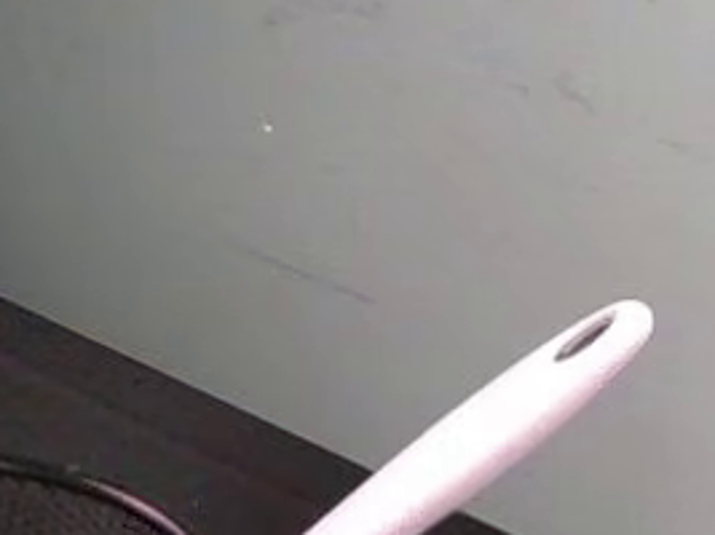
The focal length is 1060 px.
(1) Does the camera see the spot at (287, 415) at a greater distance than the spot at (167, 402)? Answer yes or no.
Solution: Yes
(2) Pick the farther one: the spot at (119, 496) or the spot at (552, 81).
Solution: The spot at (552, 81), by depth.
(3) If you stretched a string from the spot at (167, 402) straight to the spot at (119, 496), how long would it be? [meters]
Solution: Roughly 0.234 m in a straight line.
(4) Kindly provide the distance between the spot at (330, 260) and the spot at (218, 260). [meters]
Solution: About 0.091 m, straight-line.
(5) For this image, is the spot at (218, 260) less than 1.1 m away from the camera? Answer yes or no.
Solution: Yes
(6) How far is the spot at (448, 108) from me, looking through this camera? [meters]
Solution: Estimated at 0.716 m.
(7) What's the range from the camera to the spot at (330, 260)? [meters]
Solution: About 0.773 m from the camera.
